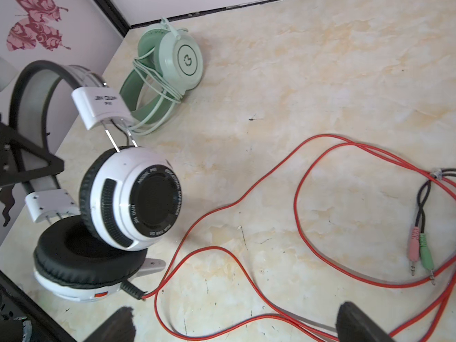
Suppose a detector swapped the horizontal pixel positions of the green plug at pixel (426, 255) and the mint-green headphones at pixel (170, 60), with x growing rightward. Would the x-value it gives the green plug at pixel (426, 255) be too large or too small?
A: too small B: too large
A: too small

Seen from the wrist camera, if the gripper carried a box over to the green plug at pixel (426, 255), which way would the gripper move, right or left?
A: left B: right
B: right

If a cord tied at the lens exactly reached the green plug at pixel (426, 255), would it be too short for the mint-green headphones at pixel (170, 60)?
A: no B: yes
B: yes

Relative to the gripper in the camera image, which side does the mint-green headphones at pixel (170, 60) leave unoccupied, right or left?
A: left B: right
B: right

Sorting objects by depth in ascending order, with depth measured from the camera, which comes first, the mint-green headphones at pixel (170, 60) or the green plug at pixel (426, 255)?
A: the green plug B: the mint-green headphones
A: the green plug

